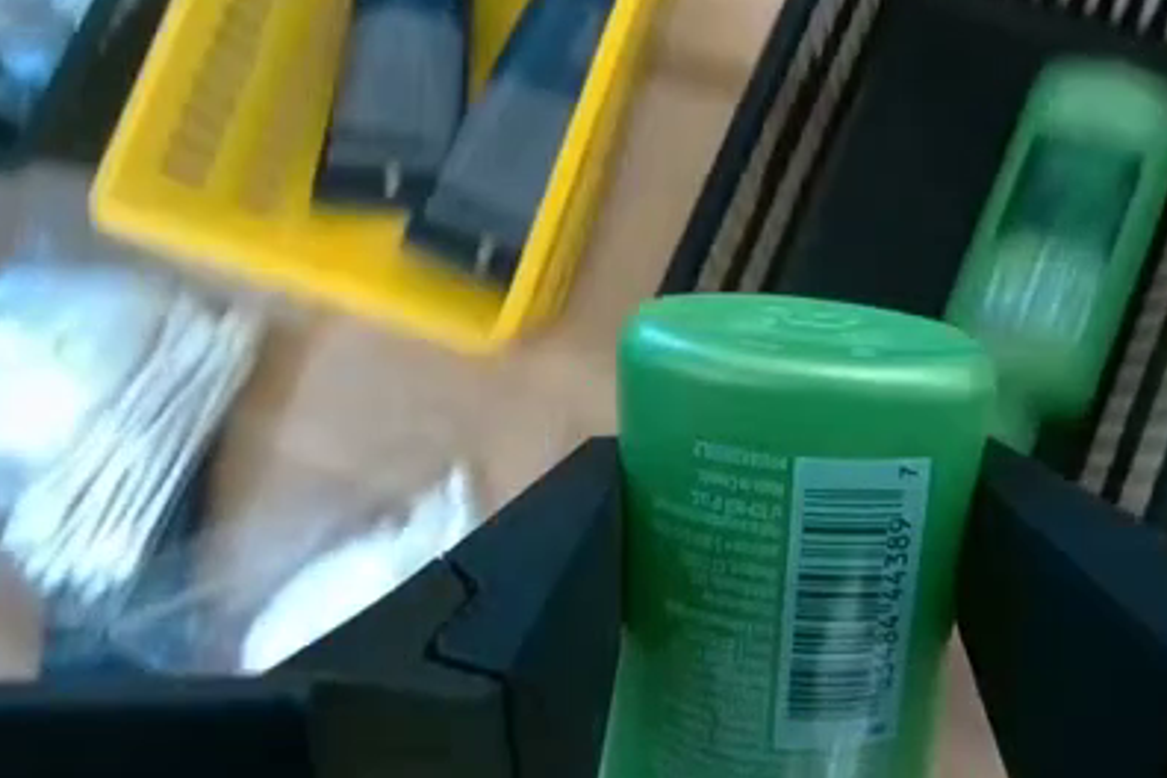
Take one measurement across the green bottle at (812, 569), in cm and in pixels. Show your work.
Physical size ≈ 3.1 cm
Opposite edges: (625, 561), (952, 576)
Apparent size = √((952 - 625)² + (576 - 561)²) = 327 px
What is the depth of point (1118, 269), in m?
0.212
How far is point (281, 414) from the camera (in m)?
0.267
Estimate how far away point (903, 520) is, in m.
0.085
